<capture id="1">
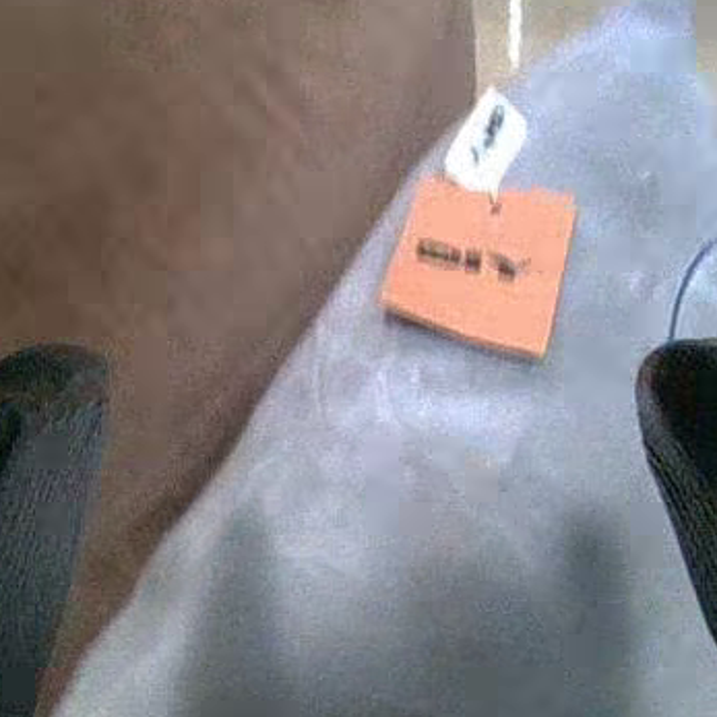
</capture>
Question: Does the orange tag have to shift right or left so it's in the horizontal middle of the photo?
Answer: left

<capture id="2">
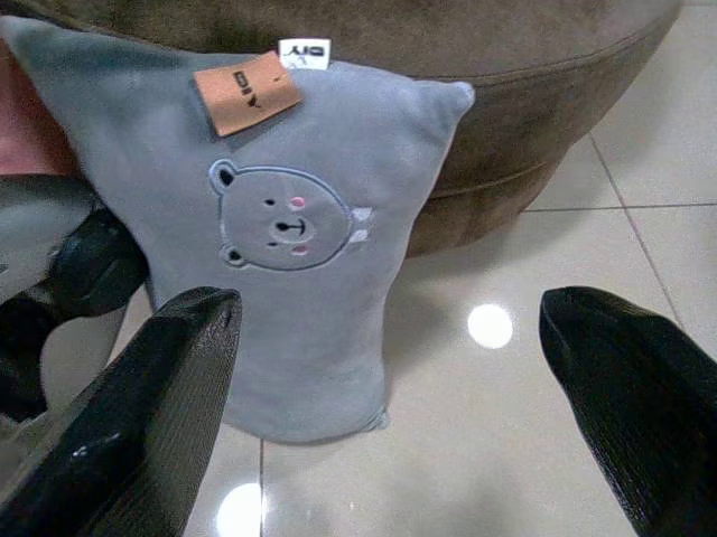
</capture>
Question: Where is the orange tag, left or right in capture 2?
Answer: left

